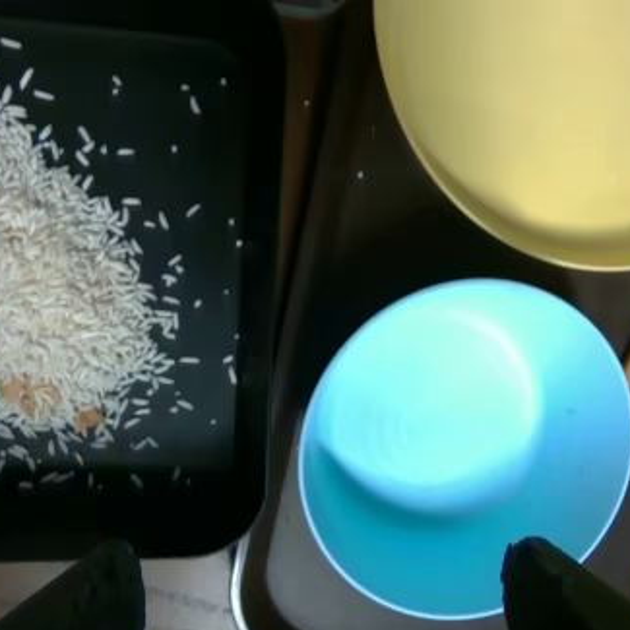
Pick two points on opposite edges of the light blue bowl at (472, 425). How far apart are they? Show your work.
Actual size ≈ 12.0 cm
Edges: (317, 537), (614, 354)
Size in pixels = √((614 − 317)² + (537 − 354)²) = 349 px
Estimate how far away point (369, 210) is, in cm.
23.9
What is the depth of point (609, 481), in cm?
22.8
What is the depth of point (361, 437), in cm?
25.3
